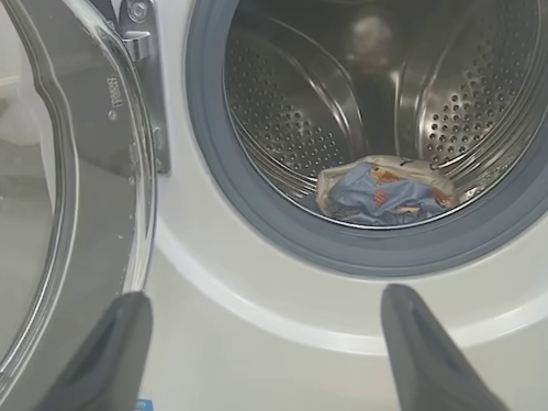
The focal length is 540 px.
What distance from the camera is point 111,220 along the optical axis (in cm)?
32.0

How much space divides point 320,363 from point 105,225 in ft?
0.941

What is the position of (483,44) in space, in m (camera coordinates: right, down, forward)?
(0.286, -0.217, 0.730)

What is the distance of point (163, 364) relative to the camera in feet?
1.793

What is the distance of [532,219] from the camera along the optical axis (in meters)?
0.459

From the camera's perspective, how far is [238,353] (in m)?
0.529

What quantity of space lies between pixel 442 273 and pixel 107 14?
353 mm

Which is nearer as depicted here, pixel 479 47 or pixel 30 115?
pixel 30 115

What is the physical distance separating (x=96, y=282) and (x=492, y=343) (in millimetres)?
366

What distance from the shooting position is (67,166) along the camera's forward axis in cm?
33.0

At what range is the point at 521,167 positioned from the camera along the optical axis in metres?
0.471

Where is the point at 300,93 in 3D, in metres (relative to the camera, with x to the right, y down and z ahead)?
(0.042, -0.164, 0.808)

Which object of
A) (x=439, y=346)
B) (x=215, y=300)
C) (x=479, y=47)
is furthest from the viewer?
(x=479, y=47)

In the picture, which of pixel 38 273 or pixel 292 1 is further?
pixel 292 1

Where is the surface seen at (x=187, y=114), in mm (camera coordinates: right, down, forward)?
(-71, -76, 459)

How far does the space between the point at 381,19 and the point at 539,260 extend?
42.5 cm

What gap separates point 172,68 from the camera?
17.53 inches

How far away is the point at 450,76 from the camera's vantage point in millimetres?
756

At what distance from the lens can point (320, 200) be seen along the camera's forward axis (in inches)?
23.67

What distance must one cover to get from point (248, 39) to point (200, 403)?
1.647 ft

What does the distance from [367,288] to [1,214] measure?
1.065 ft

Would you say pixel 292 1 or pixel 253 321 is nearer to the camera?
pixel 253 321

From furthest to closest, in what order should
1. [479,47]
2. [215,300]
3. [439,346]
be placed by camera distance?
1. [479,47]
2. [215,300]
3. [439,346]
